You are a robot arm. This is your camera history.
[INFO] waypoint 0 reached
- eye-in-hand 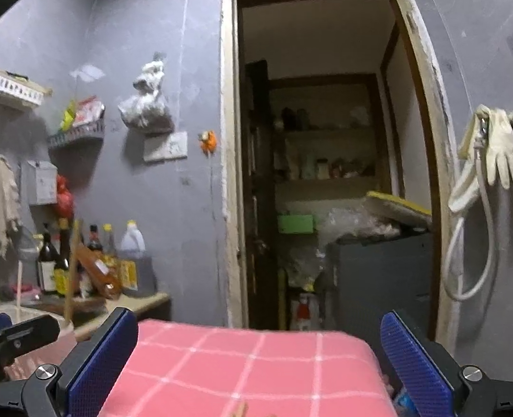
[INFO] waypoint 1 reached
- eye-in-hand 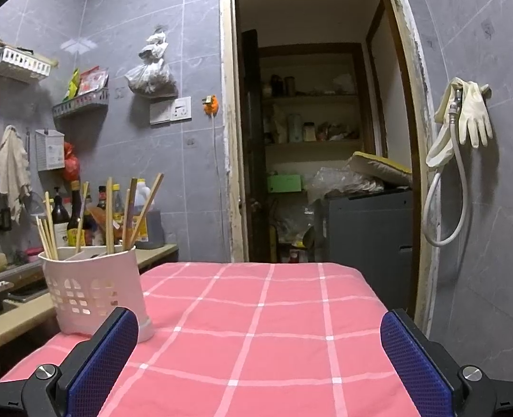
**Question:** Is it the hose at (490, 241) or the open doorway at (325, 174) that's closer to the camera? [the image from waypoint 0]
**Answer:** the hose

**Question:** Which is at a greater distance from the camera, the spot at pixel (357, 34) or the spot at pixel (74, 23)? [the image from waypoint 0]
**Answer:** the spot at pixel (357, 34)

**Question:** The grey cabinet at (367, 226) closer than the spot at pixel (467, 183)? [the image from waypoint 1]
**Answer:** no

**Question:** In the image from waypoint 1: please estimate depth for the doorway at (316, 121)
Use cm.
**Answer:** 224.0 cm

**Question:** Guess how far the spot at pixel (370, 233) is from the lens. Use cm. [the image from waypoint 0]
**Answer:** 127.3 cm

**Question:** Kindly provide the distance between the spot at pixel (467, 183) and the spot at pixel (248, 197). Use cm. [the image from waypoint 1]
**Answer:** 82.0 cm

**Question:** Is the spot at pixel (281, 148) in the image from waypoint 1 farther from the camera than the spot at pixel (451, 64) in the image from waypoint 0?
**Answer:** yes

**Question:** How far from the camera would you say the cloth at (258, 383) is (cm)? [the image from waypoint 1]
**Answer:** 26.2 cm

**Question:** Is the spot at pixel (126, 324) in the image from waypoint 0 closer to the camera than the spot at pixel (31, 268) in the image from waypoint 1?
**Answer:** yes

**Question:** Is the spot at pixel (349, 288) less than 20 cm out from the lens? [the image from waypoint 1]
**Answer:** no

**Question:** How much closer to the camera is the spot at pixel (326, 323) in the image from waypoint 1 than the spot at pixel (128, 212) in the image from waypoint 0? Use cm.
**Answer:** 61.2 cm

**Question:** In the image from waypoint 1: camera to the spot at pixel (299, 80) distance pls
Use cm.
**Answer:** 222.7 cm

